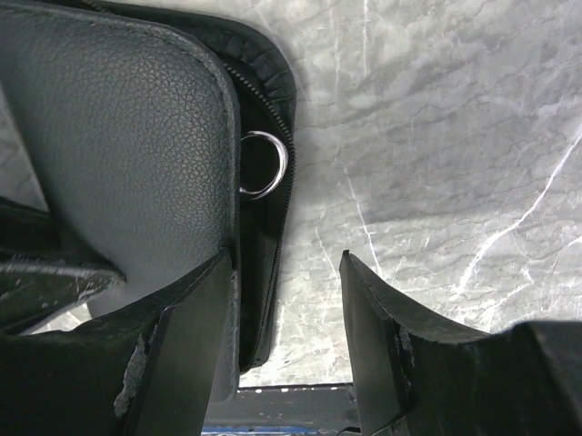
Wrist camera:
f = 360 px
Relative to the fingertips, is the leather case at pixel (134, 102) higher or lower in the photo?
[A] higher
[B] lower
[A] higher
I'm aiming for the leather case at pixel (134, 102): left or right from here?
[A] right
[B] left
[B] left
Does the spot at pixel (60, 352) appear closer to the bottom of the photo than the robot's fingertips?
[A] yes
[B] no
[A] yes
